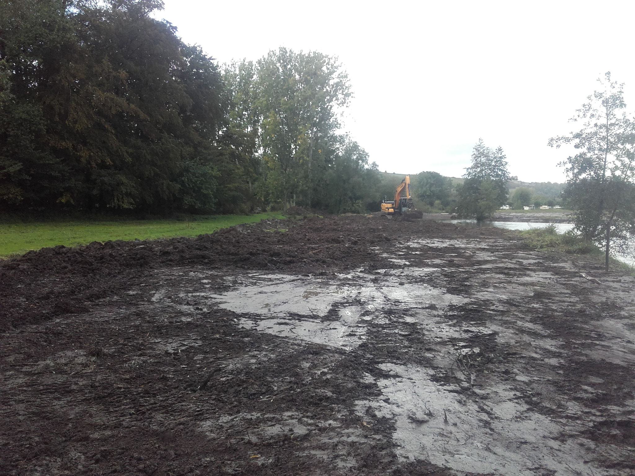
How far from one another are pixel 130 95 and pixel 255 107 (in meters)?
24.6

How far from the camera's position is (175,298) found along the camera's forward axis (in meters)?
7.43

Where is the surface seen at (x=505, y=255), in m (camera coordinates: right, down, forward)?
(7.19, 0.68, 15.52)

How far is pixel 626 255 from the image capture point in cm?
1245

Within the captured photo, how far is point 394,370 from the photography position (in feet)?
14.7

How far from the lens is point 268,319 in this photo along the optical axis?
6.35 metres

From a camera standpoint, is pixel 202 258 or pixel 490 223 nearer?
pixel 202 258

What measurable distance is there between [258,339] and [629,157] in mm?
12469

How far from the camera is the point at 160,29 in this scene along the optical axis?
88.6 ft

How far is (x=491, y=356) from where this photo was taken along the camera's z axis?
493cm

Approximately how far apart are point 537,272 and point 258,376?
10.2 m

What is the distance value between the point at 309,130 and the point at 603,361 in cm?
4706

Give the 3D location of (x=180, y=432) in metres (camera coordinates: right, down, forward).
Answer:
(-1.05, 1.50, 3.13)

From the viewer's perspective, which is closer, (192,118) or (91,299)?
(91,299)

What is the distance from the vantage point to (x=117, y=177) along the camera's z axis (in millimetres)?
22734

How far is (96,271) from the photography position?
9305 mm

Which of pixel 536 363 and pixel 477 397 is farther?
pixel 536 363

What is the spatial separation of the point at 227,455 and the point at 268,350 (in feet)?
6.93

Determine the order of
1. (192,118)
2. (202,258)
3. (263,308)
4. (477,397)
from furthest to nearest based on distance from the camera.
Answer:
(192,118) > (202,258) > (263,308) > (477,397)

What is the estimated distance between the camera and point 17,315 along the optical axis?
5.94m

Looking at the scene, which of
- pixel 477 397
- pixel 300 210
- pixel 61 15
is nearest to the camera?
pixel 477 397

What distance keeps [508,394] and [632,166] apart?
37.6 ft

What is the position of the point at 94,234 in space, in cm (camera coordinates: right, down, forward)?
(-859, -13, 1562)
